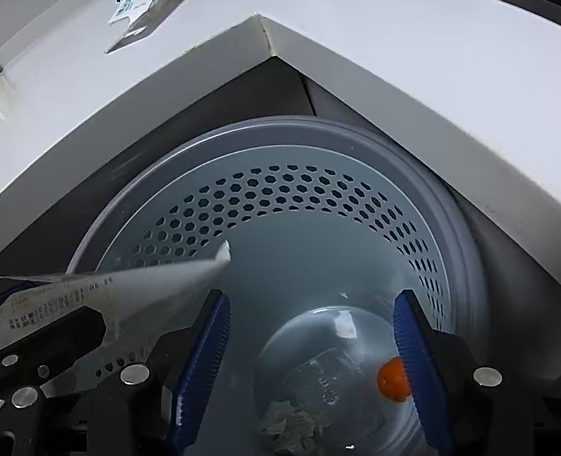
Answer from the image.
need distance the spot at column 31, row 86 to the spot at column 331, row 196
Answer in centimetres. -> Approximately 36 cm.
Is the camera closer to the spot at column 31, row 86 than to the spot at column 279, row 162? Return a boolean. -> false
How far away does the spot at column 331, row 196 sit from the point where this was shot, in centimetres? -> Roughly 28 cm.
